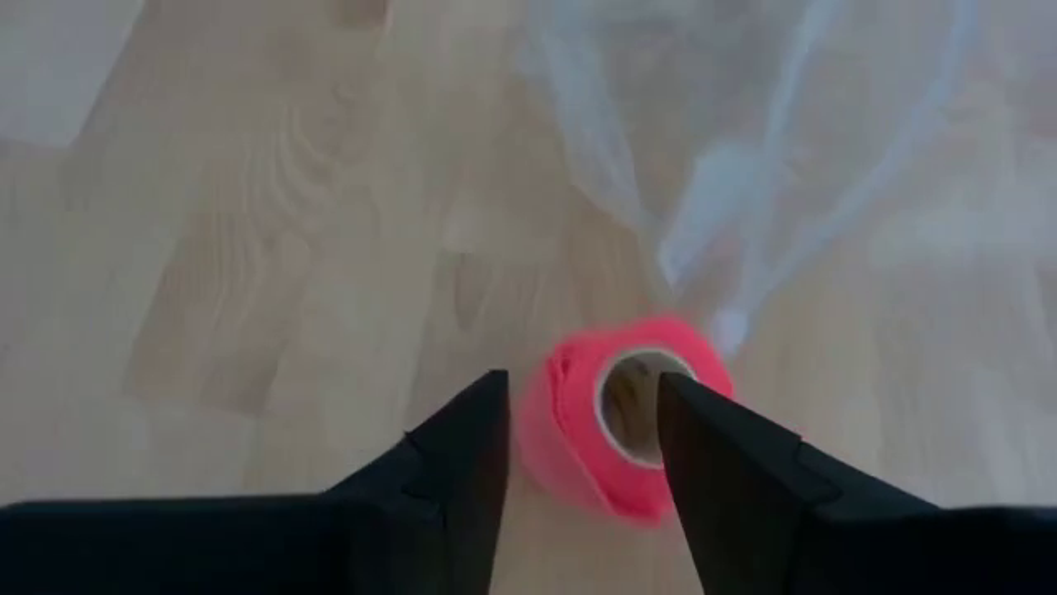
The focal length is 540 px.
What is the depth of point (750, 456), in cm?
6.9
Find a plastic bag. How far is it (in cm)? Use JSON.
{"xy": [747, 108], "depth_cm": 24.3}
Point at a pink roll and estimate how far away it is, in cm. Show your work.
Pixel: (585, 420)
Edge pixels: (573, 501), (667, 317)
Size in the image = √((667 − 573)² + (501 − 317)²) = 207 px
Actual size ≈ 5.4 cm
Depth = focal length × actual size / size in the image = 540 × 5.4 / 207 = 14.1 cm
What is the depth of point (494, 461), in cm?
8.5
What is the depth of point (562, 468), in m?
0.139
